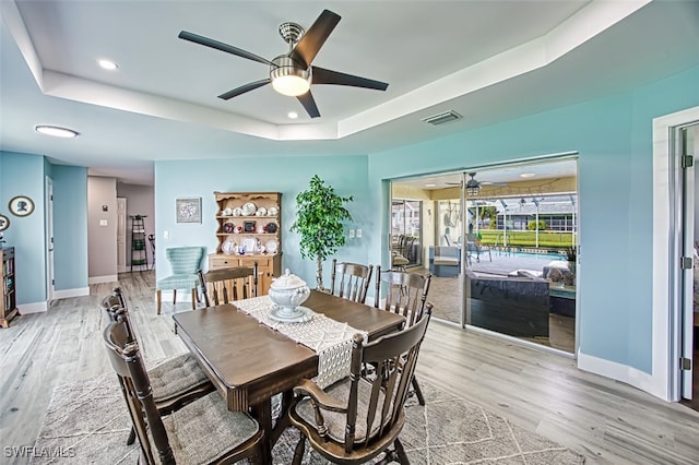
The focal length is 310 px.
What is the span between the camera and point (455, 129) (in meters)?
3.61

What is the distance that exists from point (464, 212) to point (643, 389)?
233cm

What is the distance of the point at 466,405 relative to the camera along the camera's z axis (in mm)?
2330

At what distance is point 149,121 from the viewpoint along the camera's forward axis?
3213 millimetres

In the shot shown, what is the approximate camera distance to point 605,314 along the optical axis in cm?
277

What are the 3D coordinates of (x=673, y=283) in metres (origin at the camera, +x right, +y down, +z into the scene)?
(2.54, 0.40, 2.40)

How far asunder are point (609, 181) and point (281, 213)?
14.0ft

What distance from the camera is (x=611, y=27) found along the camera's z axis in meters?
1.76

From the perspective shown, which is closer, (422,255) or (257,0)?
(257,0)

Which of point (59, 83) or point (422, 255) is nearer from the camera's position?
point (59, 83)

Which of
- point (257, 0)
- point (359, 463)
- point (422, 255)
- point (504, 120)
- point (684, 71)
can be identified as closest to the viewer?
point (359, 463)

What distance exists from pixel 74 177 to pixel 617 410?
8.16 m

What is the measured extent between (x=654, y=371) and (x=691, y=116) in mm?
1981

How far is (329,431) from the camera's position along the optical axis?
4.57ft

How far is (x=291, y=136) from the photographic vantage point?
13.4 ft

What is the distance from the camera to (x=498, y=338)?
11.8 ft

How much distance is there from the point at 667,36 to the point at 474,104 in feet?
4.10

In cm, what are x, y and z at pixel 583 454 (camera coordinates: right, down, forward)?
(142, 135, 186)

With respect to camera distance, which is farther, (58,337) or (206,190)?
(206,190)

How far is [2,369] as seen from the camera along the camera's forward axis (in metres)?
2.87

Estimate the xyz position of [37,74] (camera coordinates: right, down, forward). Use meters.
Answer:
(-2.36, -1.19, 2.31)

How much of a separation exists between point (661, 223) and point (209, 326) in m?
3.46

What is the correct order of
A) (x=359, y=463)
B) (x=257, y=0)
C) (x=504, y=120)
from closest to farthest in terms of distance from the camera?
(x=359, y=463) → (x=257, y=0) → (x=504, y=120)
